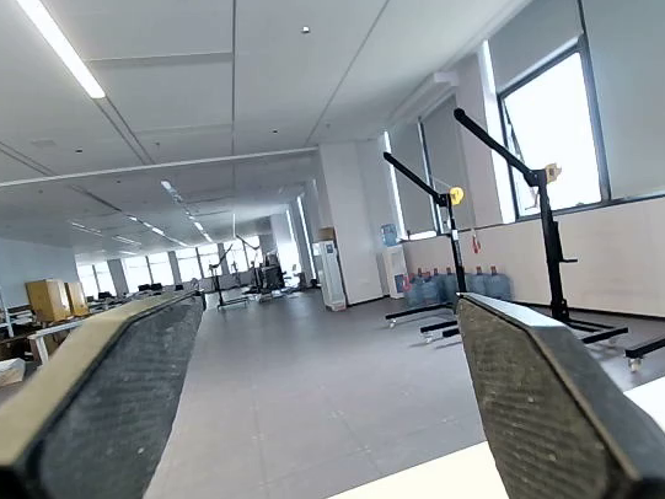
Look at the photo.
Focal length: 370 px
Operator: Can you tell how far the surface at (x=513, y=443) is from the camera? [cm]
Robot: 7.3
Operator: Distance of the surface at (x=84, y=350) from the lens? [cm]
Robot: 6.3
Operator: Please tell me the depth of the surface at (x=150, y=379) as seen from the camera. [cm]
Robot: 7.6
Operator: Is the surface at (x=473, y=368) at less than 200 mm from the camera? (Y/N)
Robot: Y
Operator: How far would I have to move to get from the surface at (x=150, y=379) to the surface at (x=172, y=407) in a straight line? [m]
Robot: 0.015
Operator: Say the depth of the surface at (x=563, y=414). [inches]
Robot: 2.3
